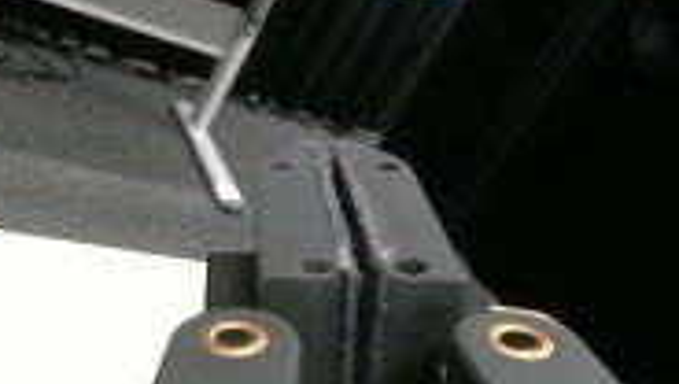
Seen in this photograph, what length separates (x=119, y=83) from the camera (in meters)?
2.365

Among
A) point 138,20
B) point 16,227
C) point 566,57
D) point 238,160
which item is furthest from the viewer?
point 238,160

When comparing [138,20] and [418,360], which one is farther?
[138,20]

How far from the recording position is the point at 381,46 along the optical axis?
2.800m

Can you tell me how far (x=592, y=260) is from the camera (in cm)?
175.3

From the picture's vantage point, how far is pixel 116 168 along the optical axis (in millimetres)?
1950

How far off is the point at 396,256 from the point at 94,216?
174.1cm

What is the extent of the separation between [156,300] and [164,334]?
0.096 ft

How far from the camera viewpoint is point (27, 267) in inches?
17.65

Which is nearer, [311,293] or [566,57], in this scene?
[311,293]

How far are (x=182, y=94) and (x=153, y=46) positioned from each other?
0.183 m

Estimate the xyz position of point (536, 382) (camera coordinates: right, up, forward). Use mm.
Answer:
(16, -15, 68)

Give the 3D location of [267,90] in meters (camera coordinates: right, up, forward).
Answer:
(-0.251, 0.349, 2.723)

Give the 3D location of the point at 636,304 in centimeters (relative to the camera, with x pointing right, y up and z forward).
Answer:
(58.0, -22.0, 166.1)

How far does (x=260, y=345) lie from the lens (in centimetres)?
7.0

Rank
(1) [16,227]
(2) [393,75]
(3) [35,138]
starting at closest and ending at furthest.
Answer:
1. (1) [16,227]
2. (3) [35,138]
3. (2) [393,75]

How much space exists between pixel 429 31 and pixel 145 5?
3.773 feet

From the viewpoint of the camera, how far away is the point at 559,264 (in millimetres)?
1817

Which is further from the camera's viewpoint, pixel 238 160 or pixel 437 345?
pixel 238 160

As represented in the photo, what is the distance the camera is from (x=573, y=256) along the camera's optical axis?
179.2 cm

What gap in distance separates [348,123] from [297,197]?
9.407ft

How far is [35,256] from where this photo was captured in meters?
0.459

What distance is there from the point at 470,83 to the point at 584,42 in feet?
0.794
